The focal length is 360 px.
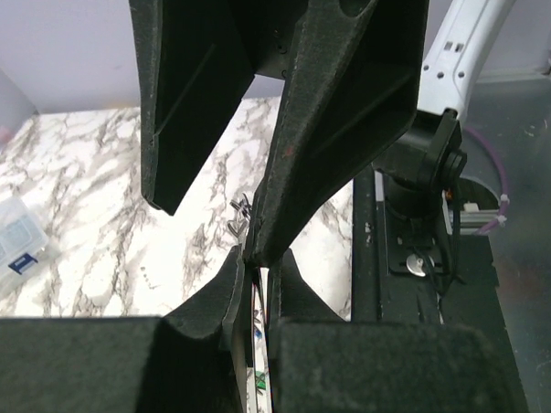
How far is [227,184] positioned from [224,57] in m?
0.415

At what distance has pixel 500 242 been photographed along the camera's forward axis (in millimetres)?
408

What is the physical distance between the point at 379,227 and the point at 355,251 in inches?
1.79

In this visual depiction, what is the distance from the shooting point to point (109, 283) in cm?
47.3

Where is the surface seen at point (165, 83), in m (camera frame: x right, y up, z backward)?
(-0.037, 0.041, -0.121)

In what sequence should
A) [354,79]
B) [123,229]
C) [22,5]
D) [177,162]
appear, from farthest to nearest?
[22,5], [123,229], [177,162], [354,79]

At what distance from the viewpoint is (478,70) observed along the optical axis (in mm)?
345

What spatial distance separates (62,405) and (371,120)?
118mm

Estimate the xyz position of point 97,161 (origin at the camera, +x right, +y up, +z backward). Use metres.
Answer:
(-0.322, 0.082, -0.648)

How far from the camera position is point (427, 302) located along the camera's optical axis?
1.249 feet

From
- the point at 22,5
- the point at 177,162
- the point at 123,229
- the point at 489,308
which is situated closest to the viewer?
the point at 177,162

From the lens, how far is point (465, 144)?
51.3 cm

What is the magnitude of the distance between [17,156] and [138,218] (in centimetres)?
36.7

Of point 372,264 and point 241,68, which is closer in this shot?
point 241,68

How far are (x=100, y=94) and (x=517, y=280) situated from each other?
81.2 centimetres

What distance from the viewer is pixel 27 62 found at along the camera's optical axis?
733 mm

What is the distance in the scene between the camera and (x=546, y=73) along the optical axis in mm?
574

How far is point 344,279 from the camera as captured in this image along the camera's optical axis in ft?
1.371

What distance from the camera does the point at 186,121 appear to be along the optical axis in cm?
13.5

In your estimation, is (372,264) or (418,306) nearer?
(418,306)

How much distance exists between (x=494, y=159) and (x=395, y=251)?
0.207 metres

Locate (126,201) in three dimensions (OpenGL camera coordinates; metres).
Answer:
(-0.235, 0.008, -0.567)

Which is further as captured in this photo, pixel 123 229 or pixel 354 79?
pixel 123 229
